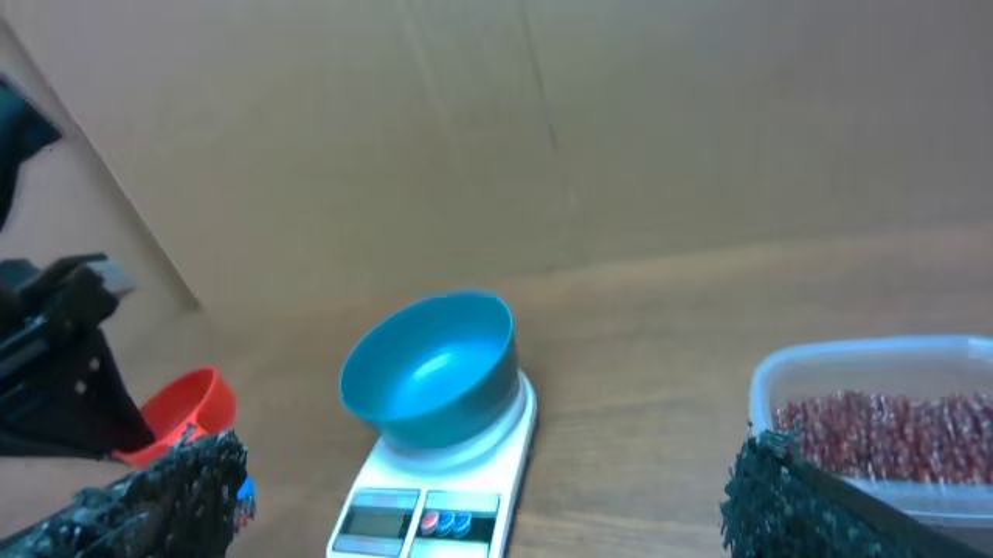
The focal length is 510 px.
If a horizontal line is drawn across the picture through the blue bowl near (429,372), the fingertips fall below it.
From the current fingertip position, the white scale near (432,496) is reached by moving 51 mm to the left, 266 mm down and 229 mm forward.
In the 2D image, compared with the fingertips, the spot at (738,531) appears lower.
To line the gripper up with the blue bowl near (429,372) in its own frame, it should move 68 mm to the left and 234 mm down.
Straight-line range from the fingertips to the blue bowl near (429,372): 434 mm.
